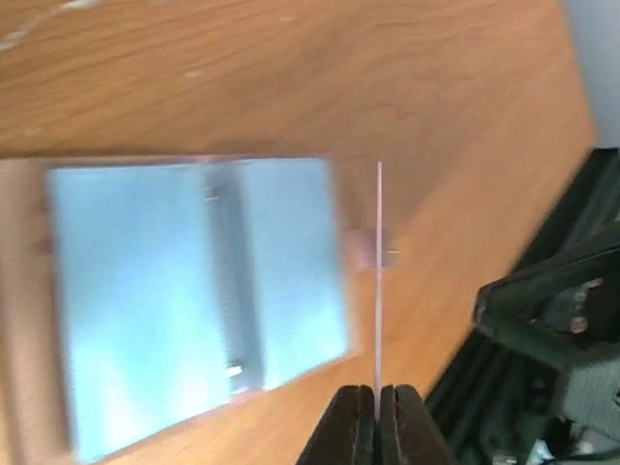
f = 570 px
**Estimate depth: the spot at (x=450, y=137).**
370 mm

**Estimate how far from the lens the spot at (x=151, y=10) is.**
225 mm

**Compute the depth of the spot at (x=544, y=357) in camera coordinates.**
196 mm

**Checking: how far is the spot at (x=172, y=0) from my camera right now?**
232 mm

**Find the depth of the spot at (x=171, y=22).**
231 mm

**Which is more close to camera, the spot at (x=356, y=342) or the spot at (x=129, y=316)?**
the spot at (x=129, y=316)

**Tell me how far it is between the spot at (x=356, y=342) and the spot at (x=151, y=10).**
184 mm

